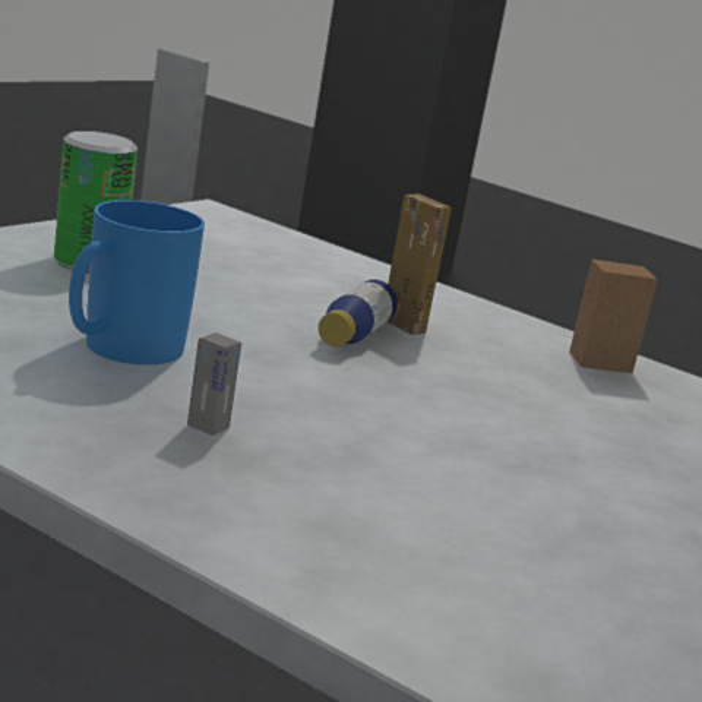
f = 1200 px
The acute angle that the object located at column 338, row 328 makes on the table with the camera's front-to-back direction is 18°.
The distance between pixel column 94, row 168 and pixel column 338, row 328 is 11 inches.
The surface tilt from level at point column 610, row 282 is 89°.
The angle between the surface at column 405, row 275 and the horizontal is 90°.
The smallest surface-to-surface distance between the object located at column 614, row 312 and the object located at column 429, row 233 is 6 inches.
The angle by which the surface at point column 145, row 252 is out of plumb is 0°.
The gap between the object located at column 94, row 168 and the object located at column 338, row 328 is 8 inches.
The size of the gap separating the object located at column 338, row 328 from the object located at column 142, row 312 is 5 inches.
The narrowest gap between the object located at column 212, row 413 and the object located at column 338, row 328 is 8 inches.
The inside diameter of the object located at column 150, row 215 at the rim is 3 inches.
